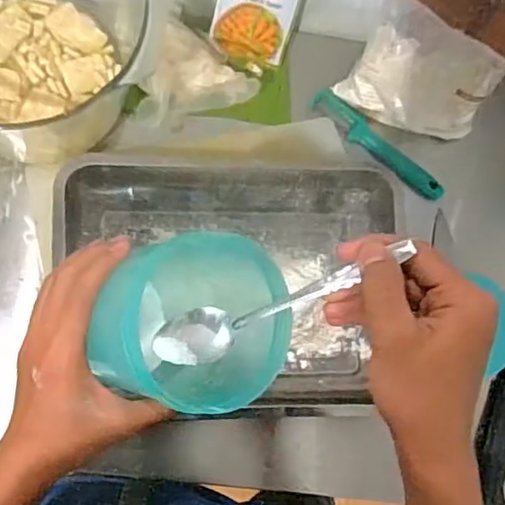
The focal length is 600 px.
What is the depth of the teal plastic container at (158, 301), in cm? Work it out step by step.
Edge pixels: (88, 323), (292, 323)
Real size ≈ 14.1 cm
Size in the image = 292 - 88 = 204 px
Depth = focal length × real size / size in the image = 600 × 14.1 / 204 = 41.5 cm
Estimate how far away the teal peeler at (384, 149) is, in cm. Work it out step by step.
Edge pixels: (317, 95), (438, 201)
Real size ≈ 17.7 cm
Size in the image = √((438 - 317)² + (201 - 95)²) = 161 px
Depth = focal length × real size / size in the image = 600 × 17.7 / 161 = 66.0 cm
